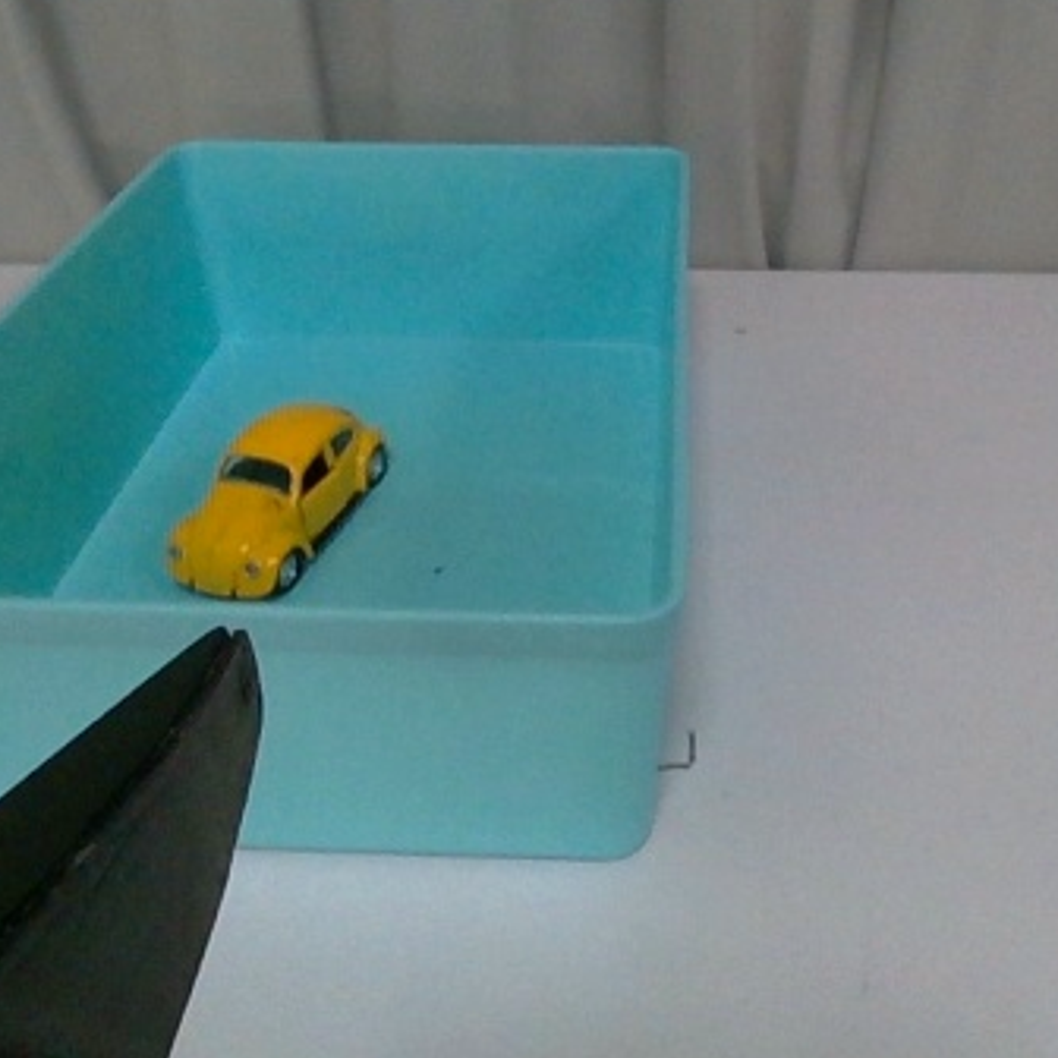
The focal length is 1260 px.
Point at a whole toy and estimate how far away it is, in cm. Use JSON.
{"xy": [300, 464], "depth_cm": 45.2}
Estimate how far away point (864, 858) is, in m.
0.382
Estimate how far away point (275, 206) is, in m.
0.583
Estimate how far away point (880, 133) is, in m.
0.618
